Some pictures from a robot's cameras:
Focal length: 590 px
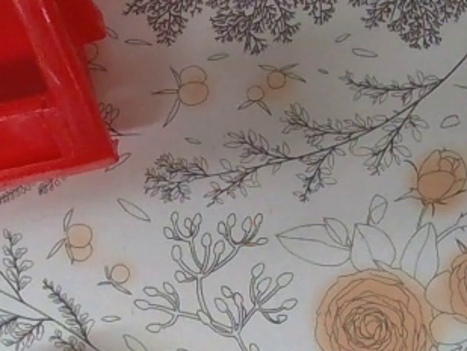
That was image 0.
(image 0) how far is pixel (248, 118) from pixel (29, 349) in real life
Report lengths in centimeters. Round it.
11cm.
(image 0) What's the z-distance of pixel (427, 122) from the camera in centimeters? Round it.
21cm.
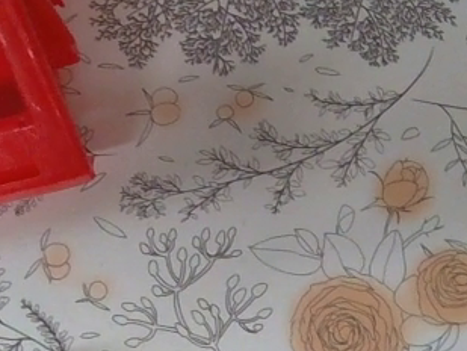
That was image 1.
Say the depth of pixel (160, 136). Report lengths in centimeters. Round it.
22cm.
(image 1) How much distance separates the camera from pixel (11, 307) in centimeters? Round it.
21cm.
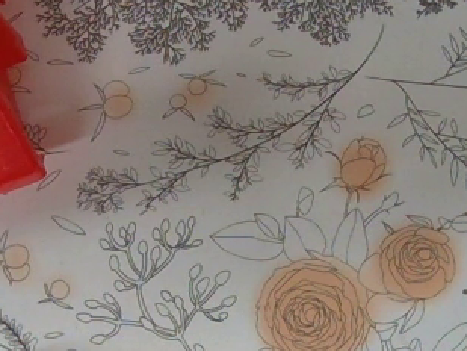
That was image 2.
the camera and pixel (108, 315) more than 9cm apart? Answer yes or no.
Yes.
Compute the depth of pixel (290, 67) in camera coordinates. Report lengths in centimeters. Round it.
22cm.
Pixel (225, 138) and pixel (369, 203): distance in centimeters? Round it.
6cm.
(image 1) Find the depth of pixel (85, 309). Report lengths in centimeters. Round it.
21cm.
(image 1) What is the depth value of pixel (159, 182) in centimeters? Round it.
22cm.
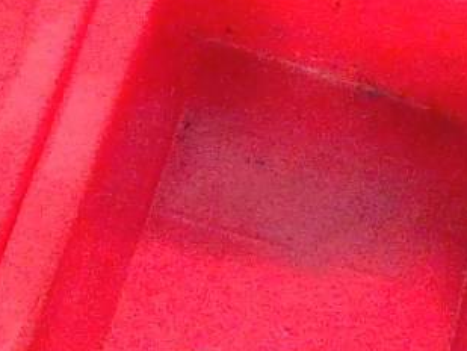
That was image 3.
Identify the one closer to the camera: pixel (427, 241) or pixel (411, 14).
Pixel (411, 14).
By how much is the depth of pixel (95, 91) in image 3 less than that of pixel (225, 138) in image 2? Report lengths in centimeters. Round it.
12cm.
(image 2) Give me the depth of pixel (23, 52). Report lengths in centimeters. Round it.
22cm.
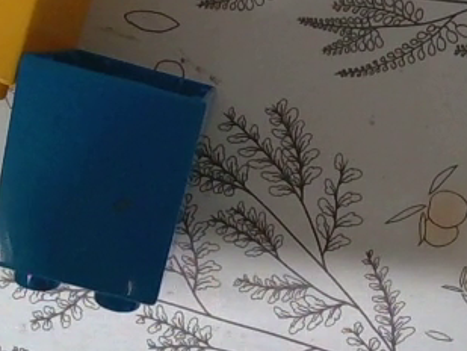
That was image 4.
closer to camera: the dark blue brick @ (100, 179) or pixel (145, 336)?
The dark blue brick @ (100, 179).
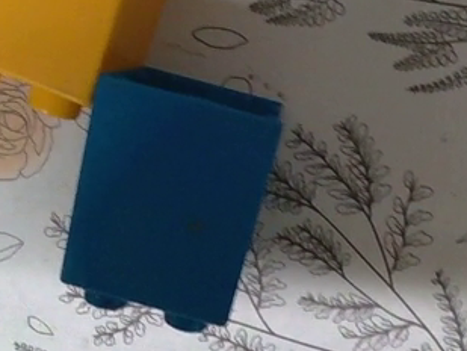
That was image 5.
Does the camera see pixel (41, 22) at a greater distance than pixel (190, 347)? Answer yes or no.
No.
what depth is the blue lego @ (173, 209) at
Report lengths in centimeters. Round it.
10cm.
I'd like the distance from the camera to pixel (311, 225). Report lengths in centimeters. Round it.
13cm.
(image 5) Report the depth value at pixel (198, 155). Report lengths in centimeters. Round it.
10cm.
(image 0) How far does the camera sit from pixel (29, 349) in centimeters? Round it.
21cm.
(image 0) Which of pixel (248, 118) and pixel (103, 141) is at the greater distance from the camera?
Pixel (248, 118).
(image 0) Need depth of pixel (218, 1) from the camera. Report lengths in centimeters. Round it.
22cm.
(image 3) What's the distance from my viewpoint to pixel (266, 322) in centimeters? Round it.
17cm.
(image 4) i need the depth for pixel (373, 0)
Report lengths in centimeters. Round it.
12cm.
